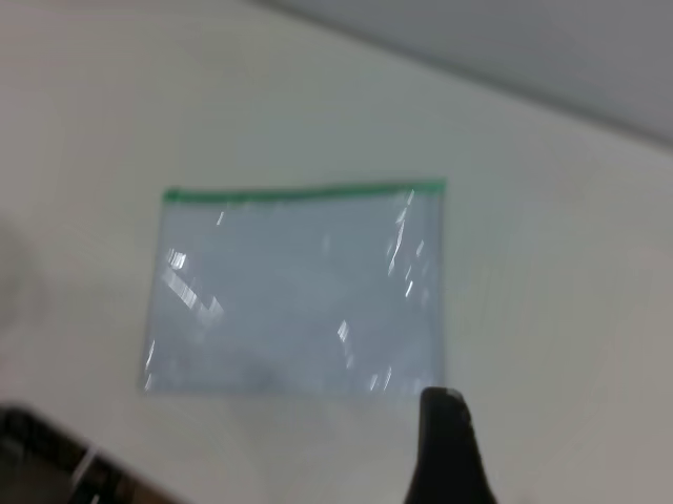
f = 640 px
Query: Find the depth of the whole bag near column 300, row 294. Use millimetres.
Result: Around 688 mm.
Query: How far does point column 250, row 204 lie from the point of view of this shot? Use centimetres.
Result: It's 73.9 cm away.
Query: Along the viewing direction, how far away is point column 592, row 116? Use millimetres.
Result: I'd estimate 722 mm.
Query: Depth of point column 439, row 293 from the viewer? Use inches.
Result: 26.3 in from the camera.
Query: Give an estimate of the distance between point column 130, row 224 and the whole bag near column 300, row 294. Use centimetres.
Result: 22.5 cm or so.
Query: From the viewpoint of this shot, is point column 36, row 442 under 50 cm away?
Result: No.
